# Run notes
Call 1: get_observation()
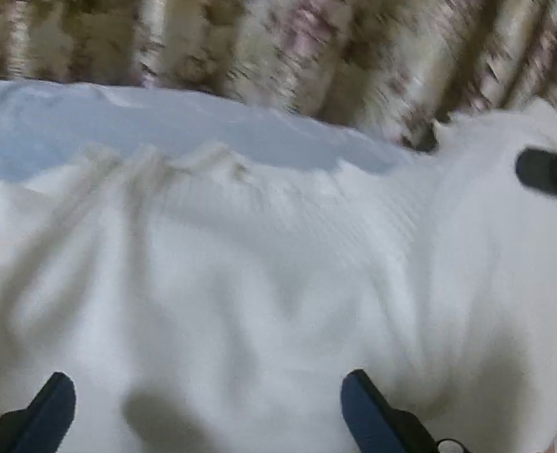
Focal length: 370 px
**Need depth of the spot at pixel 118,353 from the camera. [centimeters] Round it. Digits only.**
15

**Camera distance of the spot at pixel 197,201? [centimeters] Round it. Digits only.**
25

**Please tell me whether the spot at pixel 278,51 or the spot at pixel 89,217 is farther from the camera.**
spot at pixel 278,51

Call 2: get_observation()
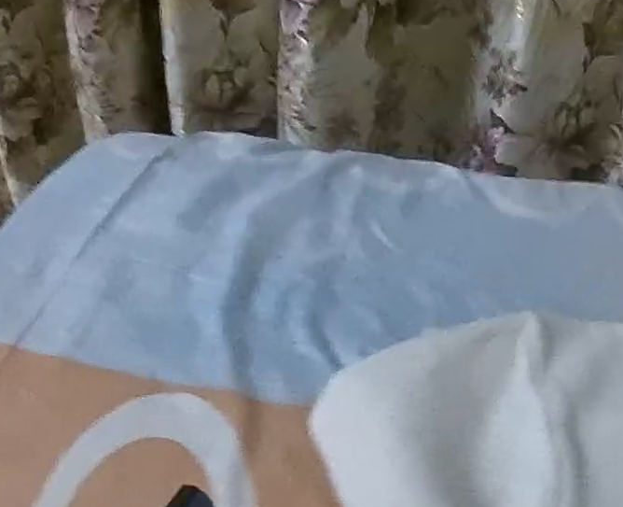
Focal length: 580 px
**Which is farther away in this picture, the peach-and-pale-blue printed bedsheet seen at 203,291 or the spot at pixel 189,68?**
spot at pixel 189,68

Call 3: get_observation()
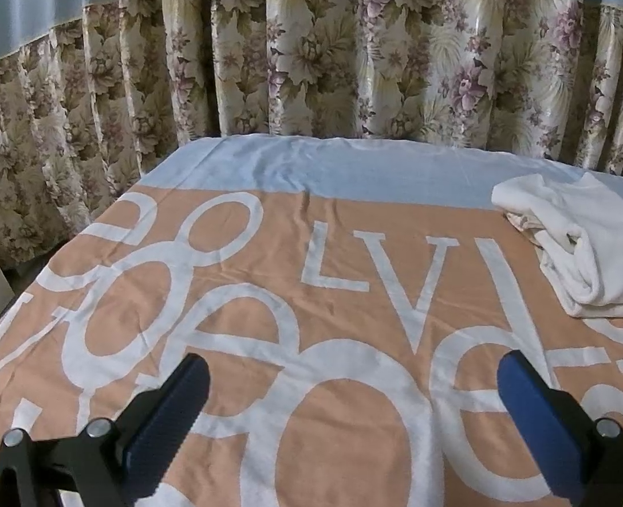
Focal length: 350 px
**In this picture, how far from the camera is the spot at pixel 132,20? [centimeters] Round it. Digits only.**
68

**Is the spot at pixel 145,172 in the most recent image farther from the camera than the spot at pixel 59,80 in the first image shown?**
Yes

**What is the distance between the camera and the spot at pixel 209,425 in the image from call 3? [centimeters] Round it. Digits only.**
20

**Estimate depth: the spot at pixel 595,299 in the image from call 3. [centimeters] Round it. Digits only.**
23

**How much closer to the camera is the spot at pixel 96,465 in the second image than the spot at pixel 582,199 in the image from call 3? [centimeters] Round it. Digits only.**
12

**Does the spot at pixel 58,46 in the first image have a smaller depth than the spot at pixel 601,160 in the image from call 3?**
Yes

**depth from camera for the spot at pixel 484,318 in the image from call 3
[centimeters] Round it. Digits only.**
27

